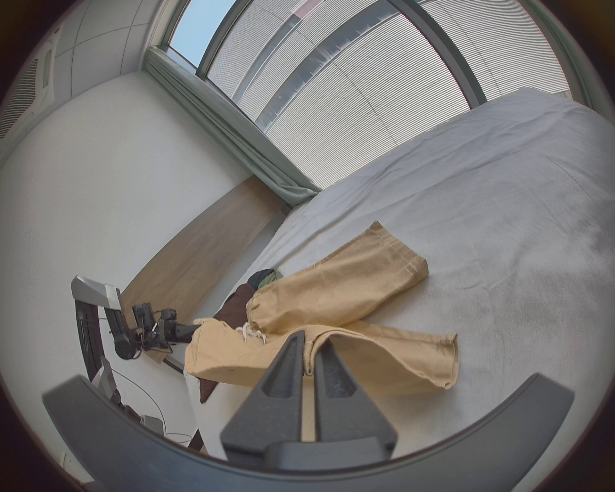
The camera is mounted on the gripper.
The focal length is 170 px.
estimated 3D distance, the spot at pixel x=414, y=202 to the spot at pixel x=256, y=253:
105.4 centimeters
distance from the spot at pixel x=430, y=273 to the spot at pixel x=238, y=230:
115.5 centimeters
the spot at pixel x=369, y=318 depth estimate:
24.0 centimeters
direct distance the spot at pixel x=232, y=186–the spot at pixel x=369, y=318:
137.1 centimeters
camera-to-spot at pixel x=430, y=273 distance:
21.9 centimeters
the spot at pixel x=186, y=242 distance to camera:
89.1 centimeters
